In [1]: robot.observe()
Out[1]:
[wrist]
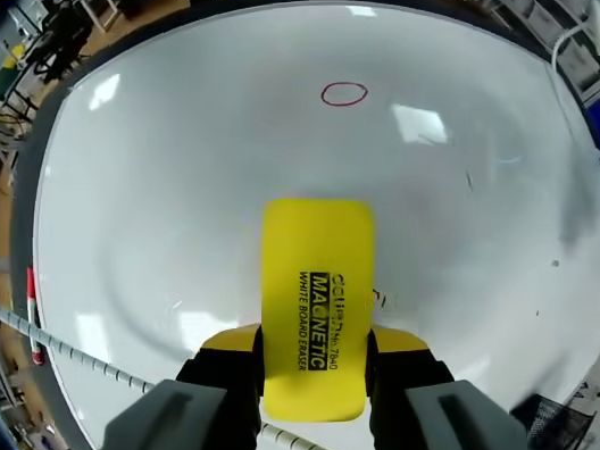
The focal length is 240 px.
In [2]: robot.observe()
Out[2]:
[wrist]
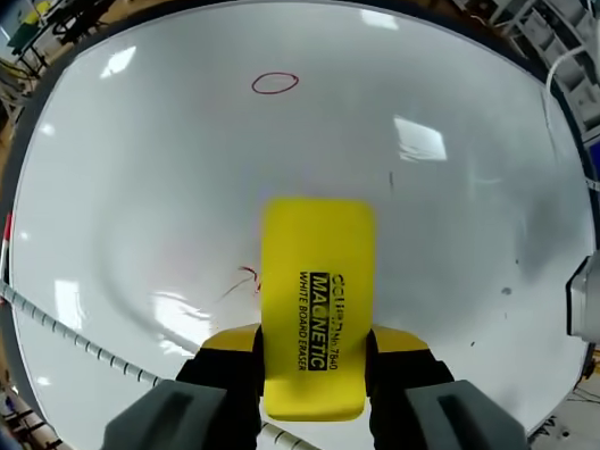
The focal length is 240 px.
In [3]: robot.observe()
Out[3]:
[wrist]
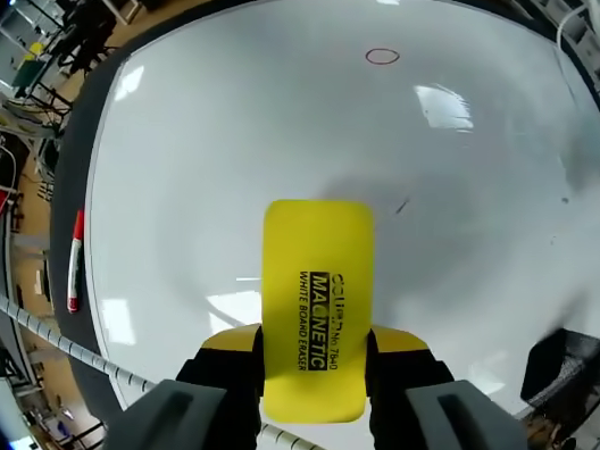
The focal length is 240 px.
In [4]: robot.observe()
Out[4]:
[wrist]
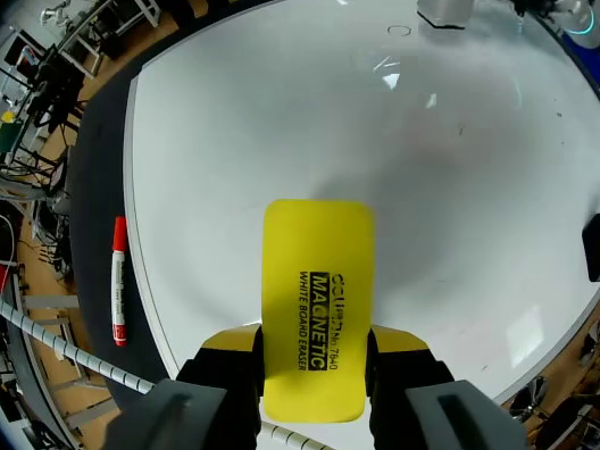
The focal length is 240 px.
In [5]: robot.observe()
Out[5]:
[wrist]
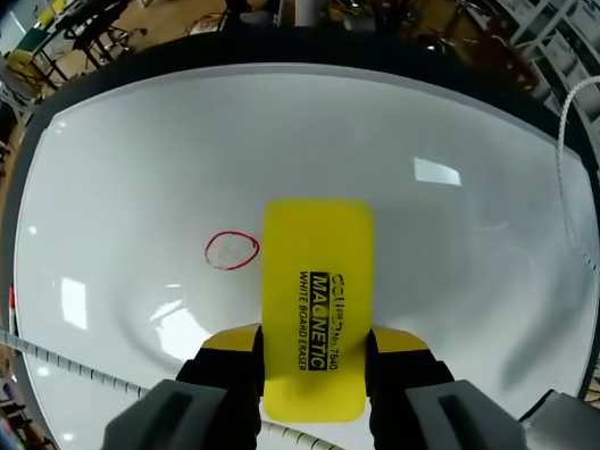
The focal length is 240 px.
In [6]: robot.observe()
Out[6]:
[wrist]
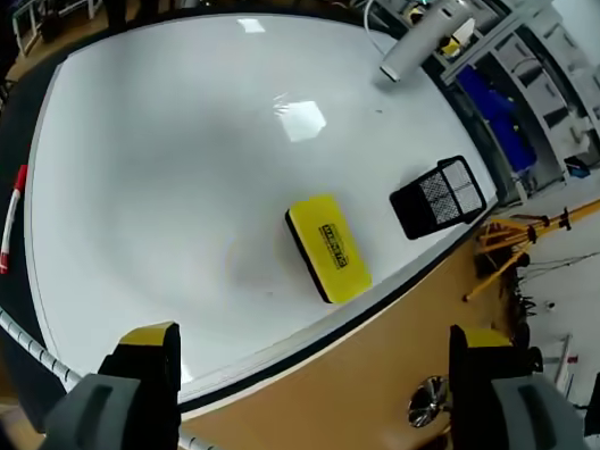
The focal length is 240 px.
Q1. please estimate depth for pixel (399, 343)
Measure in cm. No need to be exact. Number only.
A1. 111

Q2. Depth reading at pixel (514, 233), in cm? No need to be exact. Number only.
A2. 125

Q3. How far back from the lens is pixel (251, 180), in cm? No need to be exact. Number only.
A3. 26

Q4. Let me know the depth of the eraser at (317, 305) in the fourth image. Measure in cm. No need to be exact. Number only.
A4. 9

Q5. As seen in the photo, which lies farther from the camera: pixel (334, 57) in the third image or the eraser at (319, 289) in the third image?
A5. pixel (334, 57) in the third image

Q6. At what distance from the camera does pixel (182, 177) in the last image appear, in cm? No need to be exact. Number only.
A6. 23

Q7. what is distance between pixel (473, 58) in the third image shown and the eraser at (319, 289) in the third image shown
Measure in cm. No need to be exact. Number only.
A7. 30

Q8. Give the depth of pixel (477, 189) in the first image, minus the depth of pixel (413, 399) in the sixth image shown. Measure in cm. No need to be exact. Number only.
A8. -89

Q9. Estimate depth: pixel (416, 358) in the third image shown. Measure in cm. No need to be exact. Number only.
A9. 7

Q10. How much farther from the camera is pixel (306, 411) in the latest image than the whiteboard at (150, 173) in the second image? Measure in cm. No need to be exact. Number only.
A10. 72

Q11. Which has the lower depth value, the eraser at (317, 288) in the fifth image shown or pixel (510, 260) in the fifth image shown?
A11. eraser at (317, 288) in the fifth image shown

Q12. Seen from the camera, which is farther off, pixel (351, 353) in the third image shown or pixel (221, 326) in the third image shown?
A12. pixel (221, 326) in the third image shown

